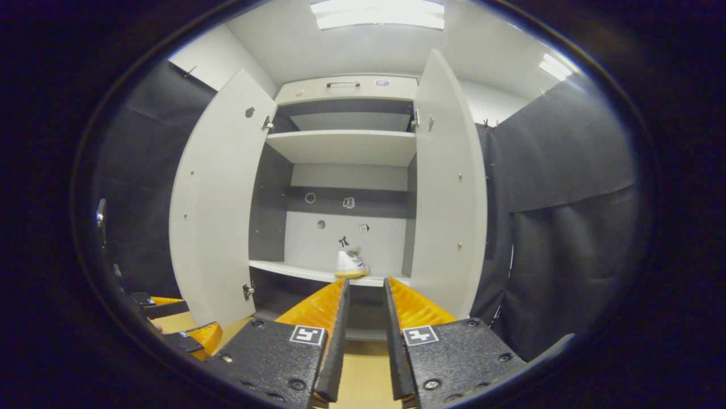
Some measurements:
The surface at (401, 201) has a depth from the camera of 27.2 inches.
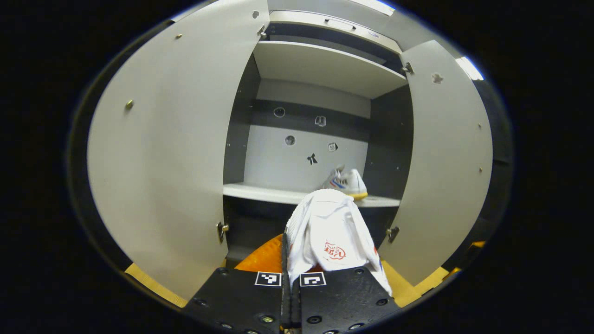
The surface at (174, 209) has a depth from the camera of 5.3 inches.
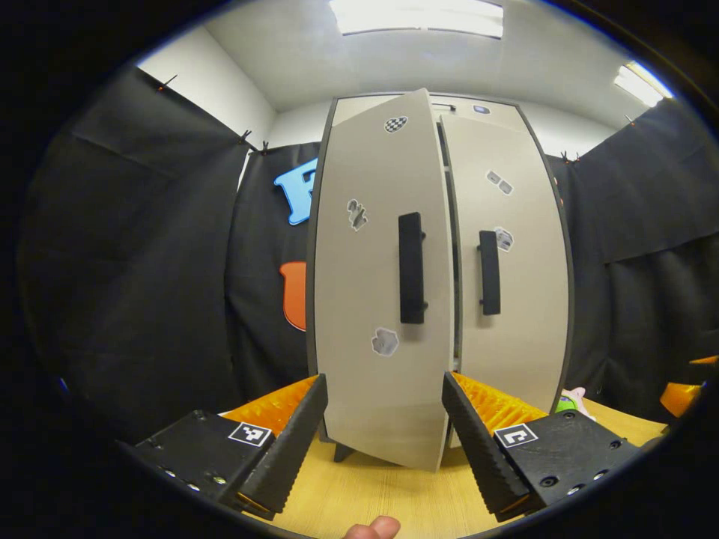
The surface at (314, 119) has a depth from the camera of 61.2 inches.
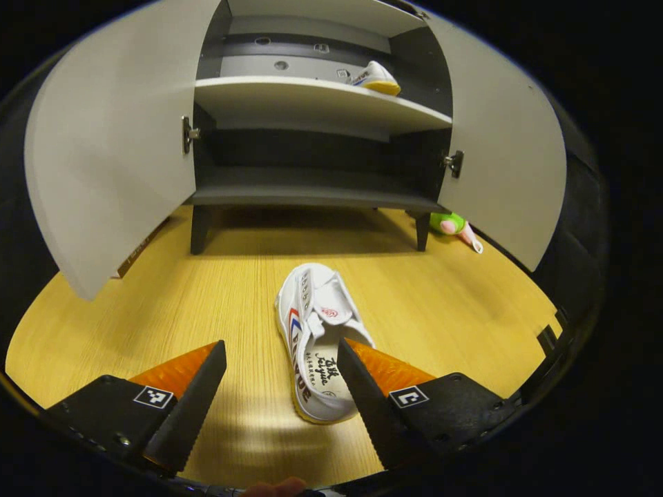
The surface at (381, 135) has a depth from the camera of 19.0 inches.
